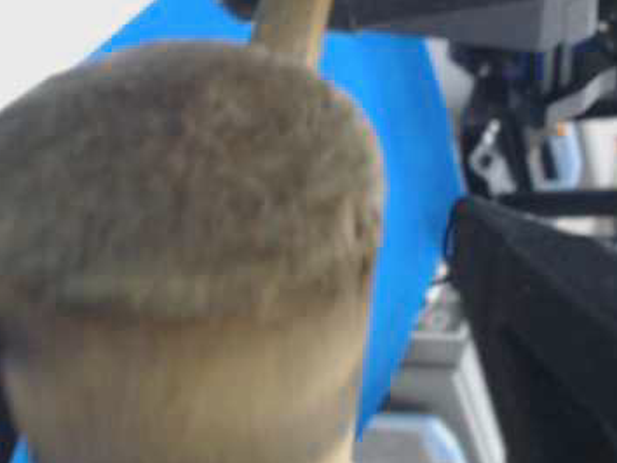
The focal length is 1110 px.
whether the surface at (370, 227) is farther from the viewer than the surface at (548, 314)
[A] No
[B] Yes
[A] No
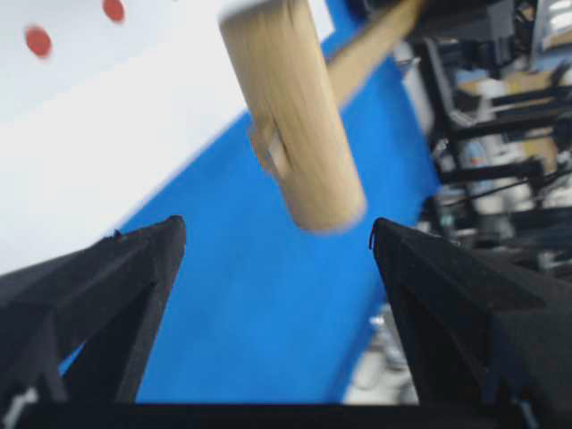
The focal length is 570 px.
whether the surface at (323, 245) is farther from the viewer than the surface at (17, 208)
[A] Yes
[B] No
[A] Yes
